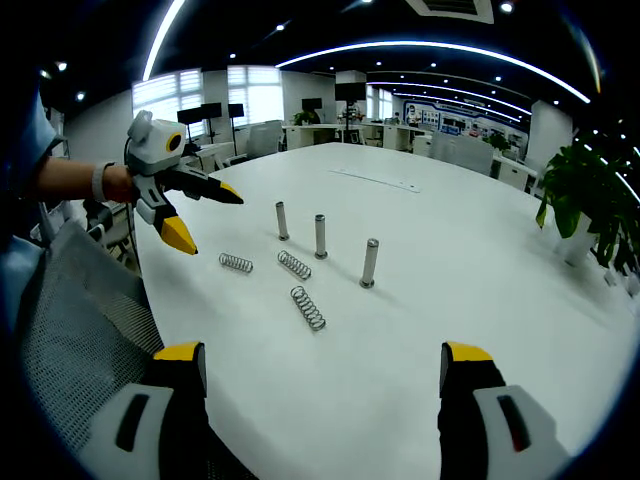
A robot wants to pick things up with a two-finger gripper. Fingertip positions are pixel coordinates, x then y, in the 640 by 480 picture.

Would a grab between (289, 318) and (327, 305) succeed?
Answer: Yes

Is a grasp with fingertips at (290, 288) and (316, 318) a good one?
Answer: No

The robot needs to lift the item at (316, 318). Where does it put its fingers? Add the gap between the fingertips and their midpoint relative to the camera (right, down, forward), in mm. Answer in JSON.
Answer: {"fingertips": [[292, 314], [321, 305]], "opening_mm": 32, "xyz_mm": [-17, 64, 209]}

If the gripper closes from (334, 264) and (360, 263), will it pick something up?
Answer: No

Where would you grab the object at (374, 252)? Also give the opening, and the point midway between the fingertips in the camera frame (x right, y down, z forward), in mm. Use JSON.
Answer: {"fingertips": [[355, 259], [385, 271]], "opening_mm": 38, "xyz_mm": [50, 19, 225]}

